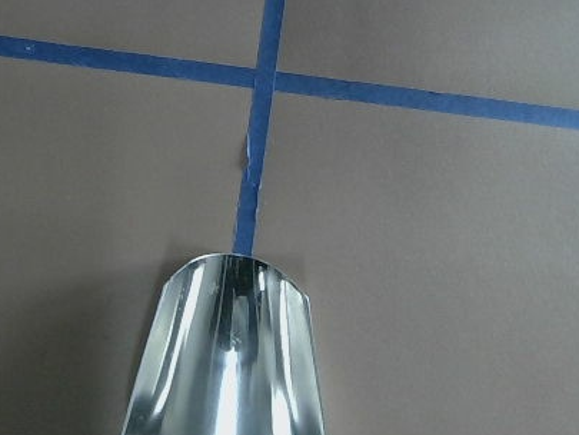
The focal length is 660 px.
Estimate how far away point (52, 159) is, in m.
0.330
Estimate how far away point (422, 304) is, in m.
0.340
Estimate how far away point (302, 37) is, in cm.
33.5
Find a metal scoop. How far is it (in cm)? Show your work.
Position in the image: (223, 427)
Edge pixels: (136, 378), (316, 378)
Span in pixels = 316 - 136 = 180 px
Real span ≈ 8.7 cm
Distance from the camera = focal length · real span / span in pixels = 660 · 8.7 / 180 = 31.9 cm
